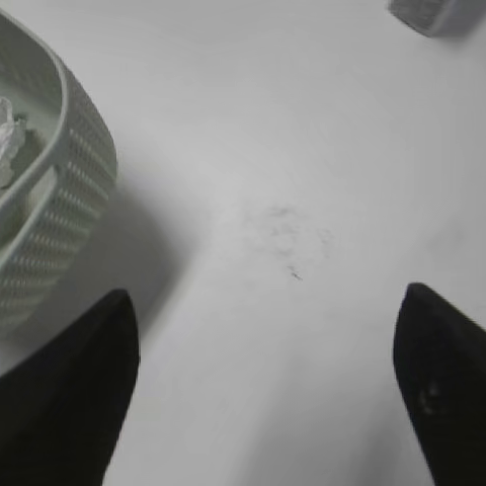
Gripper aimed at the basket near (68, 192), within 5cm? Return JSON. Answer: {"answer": false}
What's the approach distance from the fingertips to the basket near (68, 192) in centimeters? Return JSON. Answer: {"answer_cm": 8.5}
